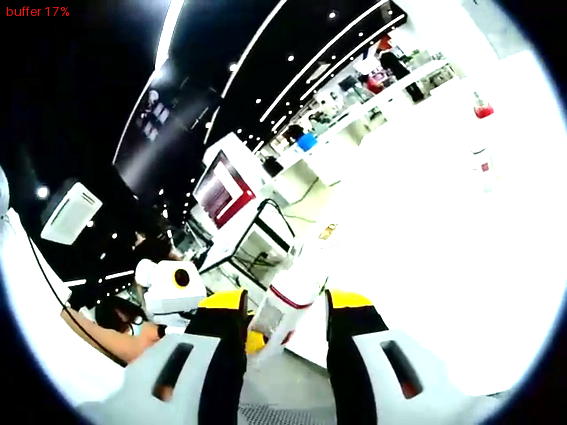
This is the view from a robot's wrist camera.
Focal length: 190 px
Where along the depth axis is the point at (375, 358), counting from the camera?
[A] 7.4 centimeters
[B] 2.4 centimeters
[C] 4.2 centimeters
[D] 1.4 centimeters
C
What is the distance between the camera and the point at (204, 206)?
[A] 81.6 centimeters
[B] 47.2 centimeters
A
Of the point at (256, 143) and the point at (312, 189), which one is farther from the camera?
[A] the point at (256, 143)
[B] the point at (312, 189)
A
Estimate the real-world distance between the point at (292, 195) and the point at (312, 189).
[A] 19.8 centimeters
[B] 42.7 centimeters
B
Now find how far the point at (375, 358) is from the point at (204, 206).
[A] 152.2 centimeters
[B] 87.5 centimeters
B
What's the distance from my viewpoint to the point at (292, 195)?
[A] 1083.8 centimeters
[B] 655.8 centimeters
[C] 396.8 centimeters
C
